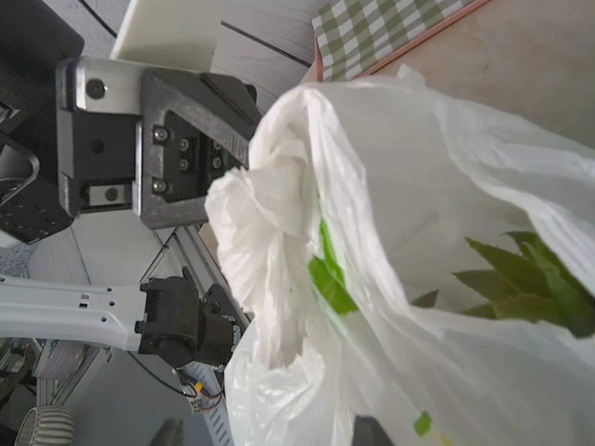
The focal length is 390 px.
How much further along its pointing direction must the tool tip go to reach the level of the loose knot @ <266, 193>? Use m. Approximately 0.035 meters.
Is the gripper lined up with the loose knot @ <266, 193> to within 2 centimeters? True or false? false
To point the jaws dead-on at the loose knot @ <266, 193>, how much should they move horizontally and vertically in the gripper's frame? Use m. Left by 0.002 meters, up by 0.041 meters.
